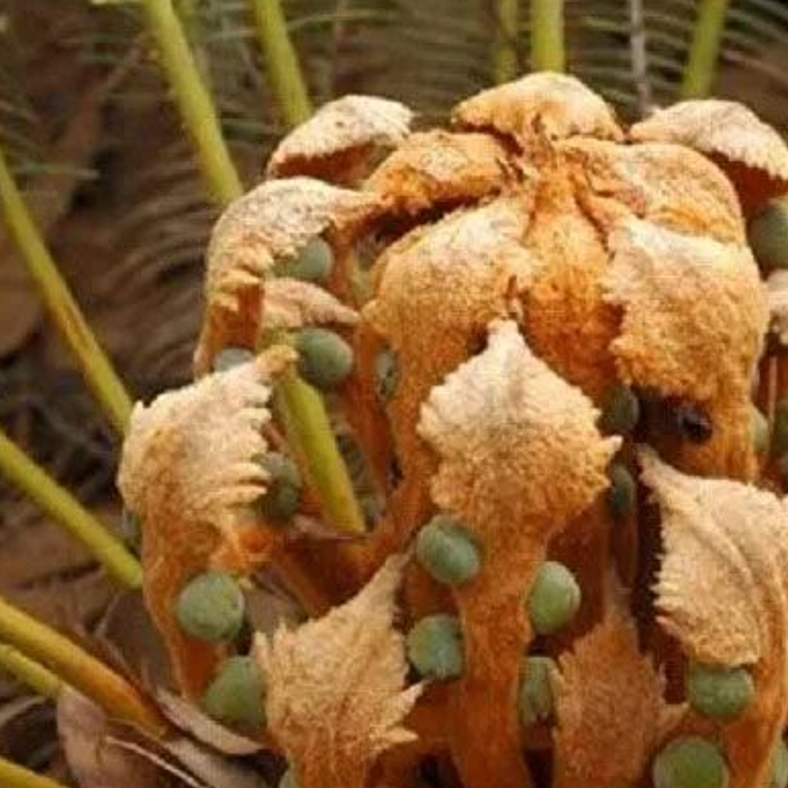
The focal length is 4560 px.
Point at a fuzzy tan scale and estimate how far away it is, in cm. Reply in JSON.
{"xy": [199, 493], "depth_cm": 165.7}
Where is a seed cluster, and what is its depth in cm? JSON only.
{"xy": [531, 490], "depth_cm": 161.0}
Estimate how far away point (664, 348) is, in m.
1.641
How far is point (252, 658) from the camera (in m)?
1.719
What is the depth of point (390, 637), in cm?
165.4
